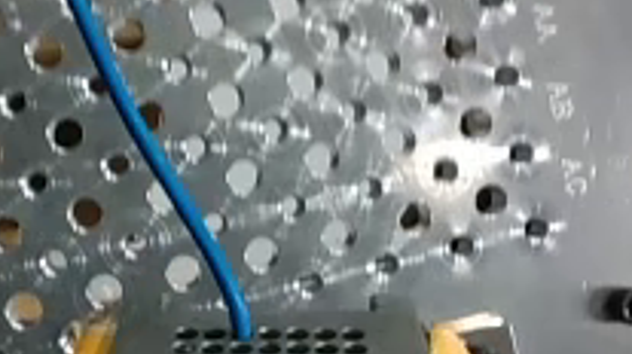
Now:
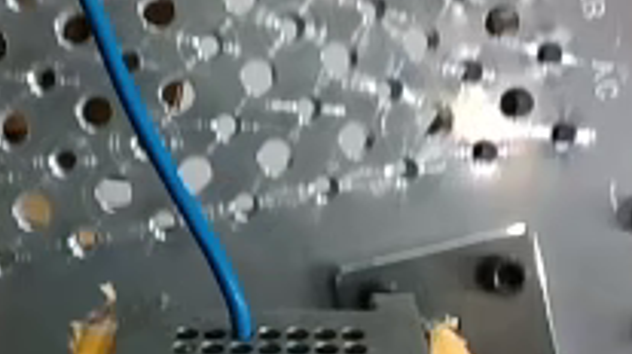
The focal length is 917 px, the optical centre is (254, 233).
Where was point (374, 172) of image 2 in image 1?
[356, 267]
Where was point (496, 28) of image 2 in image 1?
[470, 130]
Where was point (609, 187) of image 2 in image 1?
[581, 280]
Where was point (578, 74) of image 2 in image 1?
[549, 172]
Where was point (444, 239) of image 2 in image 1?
hidden
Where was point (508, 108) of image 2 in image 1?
[483, 204]
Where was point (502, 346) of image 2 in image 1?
out of view
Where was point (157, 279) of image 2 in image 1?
out of view
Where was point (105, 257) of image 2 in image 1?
out of view
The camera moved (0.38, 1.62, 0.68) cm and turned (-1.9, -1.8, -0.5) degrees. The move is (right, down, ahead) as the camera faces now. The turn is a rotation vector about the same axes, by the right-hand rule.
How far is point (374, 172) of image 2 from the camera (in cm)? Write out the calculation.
In image 1: (356, 267)
Lens distortion: small
Without the rotation = (356, 267) rotated by (1.9, 1.8, 0.5) degrees = (385, 238)
Shift in y = 238 - 172 = 66 px
Pixels from centre = 238 - 233 = 5 px
Depth = (focal length * move down - pixels from centre * move ahead) / shift = (917 * 1.62 - 5 * 0.68) / 66 = (1485.54 - 3.4) / 66 = 1482.14 / 66 = 22.5 cm
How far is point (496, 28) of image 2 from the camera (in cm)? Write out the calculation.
In image 1: (470, 130)
Lens distortion: small
Without the rotation = (470, 130) rotated by (1.9, 1.8, 0.5) degrees = (503, 100)
Shift in y = 100 - 28 = 72 px
Pixels from centre = 100 - 233 = -133 px
Depth = (focal length * move down - pixels from centre * move ahead) / shift = (917 * 1.62 - (-133) * 0.68) / 72 = (1485.54 - (-90.44)) / 72 = 1575.98 / 72 = 21.9 cm
